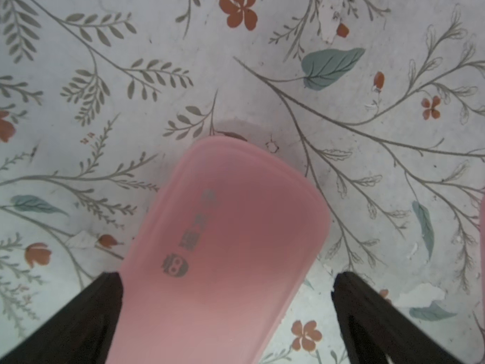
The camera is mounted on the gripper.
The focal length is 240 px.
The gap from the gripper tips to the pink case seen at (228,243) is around 0.02 m.
